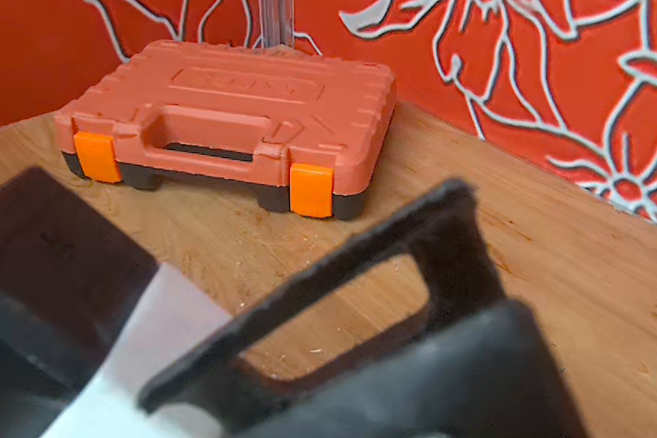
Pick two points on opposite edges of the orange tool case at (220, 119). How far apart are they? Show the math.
Actual size ≈ 27.2 cm
Opposite edges: (80, 96), (382, 146)
Size in pixels = √((382 - 80)² + (146 - 96)²) = 306 px
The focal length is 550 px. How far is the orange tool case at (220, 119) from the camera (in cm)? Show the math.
Distance from the camera = focal length × actual size / size in pixels = 550 × 27.2 / 306 = 48.9 cm
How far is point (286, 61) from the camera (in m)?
0.556
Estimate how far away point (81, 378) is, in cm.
7.3
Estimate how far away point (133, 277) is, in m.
0.087
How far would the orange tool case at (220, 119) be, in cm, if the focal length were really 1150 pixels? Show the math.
Distance from the camera = focal length × actual size / size in pixels = 1150 × 27.2 / 306 = 102.2 cm
